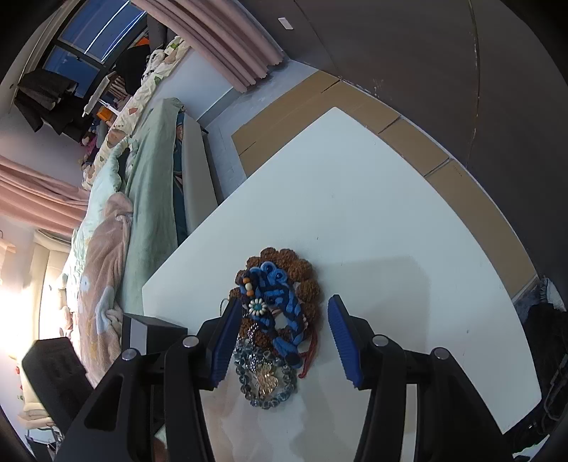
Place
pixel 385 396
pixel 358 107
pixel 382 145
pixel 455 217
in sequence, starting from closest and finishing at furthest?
1. pixel 385 396
2. pixel 455 217
3. pixel 382 145
4. pixel 358 107

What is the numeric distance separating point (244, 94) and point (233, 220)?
1.561 metres

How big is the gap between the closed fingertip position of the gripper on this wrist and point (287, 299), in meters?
0.038

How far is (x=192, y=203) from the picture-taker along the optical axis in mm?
718

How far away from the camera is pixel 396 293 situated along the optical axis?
0.468 ft

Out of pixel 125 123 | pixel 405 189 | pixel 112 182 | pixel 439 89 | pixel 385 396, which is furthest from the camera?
pixel 125 123

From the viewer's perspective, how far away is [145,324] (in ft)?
0.686

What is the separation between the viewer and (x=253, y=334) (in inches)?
7.03

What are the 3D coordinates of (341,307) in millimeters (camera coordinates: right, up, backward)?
(28, -31, -99)

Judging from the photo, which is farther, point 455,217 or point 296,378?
point 296,378

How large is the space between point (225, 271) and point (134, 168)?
0.797 m

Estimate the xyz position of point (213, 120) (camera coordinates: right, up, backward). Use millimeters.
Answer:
(-558, 973, -1467)

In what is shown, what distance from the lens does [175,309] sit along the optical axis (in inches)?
11.02

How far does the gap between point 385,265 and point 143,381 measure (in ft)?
0.539

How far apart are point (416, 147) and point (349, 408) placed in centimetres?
76.0

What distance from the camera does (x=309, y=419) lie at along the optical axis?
14.4 centimetres

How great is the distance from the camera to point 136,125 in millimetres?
1194

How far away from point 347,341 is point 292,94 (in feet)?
4.261

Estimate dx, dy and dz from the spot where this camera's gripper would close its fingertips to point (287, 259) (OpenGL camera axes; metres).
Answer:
(0.002, 0.023, -0.056)

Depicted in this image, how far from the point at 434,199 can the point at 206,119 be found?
1.760m

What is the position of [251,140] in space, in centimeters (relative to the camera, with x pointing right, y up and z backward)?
(-17.1, 55.1, -107.7)

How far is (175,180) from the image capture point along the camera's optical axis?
73.8 cm

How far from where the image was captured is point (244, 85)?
1.209 metres

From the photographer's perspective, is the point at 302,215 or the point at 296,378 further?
the point at 302,215

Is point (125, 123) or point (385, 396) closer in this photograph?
point (385, 396)

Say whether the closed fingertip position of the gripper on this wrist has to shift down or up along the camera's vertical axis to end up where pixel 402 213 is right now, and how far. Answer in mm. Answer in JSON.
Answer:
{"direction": "up", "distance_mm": 61}

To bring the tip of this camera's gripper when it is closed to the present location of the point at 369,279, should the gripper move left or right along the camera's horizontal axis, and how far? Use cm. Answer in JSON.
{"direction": "right", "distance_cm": 6.5}
